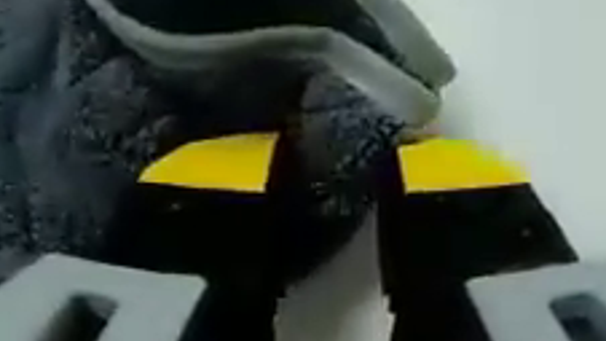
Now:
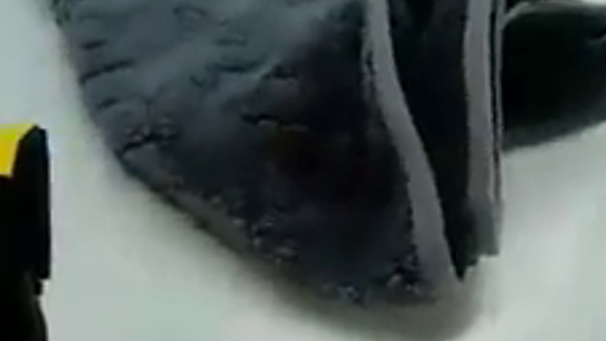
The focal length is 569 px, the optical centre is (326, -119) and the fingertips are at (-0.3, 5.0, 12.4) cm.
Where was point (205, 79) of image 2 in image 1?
out of view
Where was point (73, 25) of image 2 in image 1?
out of view
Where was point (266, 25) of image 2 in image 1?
[18, 4]
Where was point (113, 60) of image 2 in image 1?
out of view
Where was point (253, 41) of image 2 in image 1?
[13, 34]
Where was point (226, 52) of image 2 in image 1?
out of view
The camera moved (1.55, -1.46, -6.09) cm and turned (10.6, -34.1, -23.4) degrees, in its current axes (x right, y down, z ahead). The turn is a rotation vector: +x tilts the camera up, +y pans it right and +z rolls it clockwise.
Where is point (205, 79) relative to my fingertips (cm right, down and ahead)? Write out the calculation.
Same point in image 1: out of view, so can't triangulate
Estimated depth ≈ 18.4 cm
Right of the camera ≈ -4.2 cm
Down from the camera ≈ 6.8 cm
From the fingertips = (right, down, depth) − fingertips = (-4.2, 6.8, 18.4) − (-0.3, 5.0, 12.4) = (-3.9, 1.8, 6.0) cm
Between the fingers? no
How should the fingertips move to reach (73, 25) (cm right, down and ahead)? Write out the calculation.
Same point in image 1: out of view, so can't triangulate
Estimated depth ≈ 23.4 cm
Right of the camera ≈ -11.5 cm
Down from the camera ≈ 6.5 cm
From the fingertips = (right, down, depth) − fingertips = (-11.5, 6.5, 23.4) − (-0.3, 5.0, 12.4) = (-11.2, 1.5, 11.0) cm
Between the fingers? no
